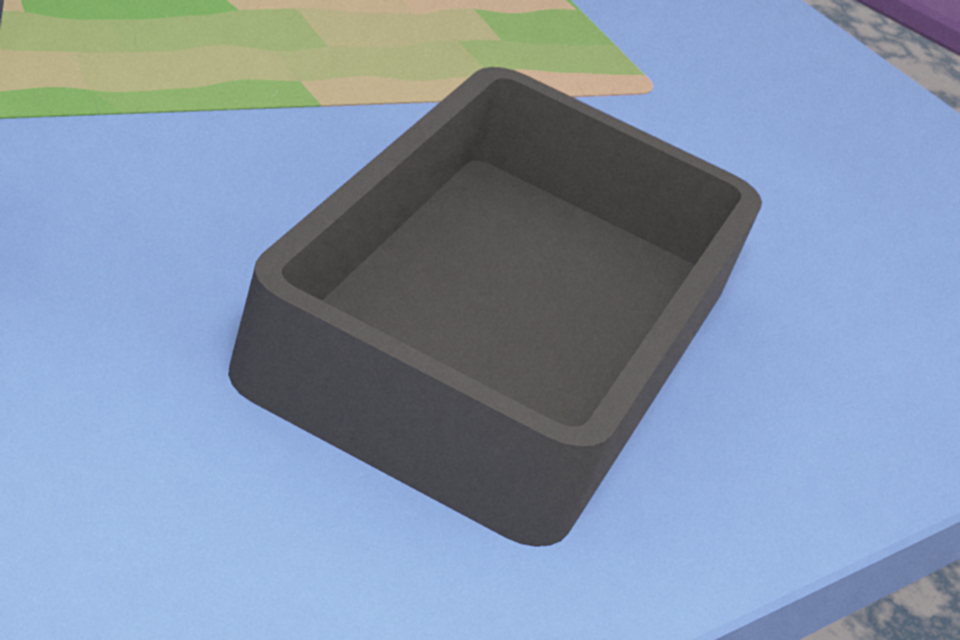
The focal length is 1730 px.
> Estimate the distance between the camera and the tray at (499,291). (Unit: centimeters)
57.2 cm
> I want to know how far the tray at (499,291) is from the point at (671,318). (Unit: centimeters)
7.2 cm
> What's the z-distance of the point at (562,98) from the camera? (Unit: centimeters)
61.4 cm
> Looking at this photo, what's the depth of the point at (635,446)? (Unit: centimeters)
53.2 cm
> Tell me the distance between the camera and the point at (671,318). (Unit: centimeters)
52.2 cm
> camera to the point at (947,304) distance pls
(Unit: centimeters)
65.5 cm
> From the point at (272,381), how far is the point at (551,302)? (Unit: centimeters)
12.1 cm
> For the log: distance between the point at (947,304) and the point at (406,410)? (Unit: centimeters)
26.9 cm
